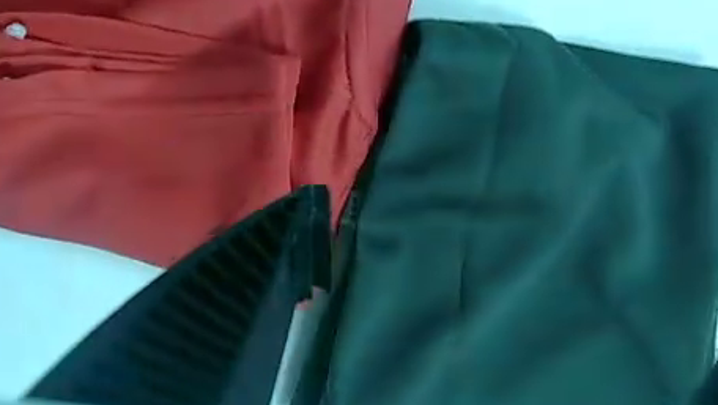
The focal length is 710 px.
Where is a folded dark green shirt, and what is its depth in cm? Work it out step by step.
Position in the image: (556, 125)
Edges: (344, 227), (717, 309)
Size in the image = √((717 − 344)² + (309 − 227)²) = 382 px
Real size ≈ 15.3 cm
Depth = focal length × real size ÷ size in the image = 710 × 15.3 ÷ 382 = 28.4 cm
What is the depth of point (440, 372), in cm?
25.2
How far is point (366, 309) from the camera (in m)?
0.247
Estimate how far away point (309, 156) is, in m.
0.242
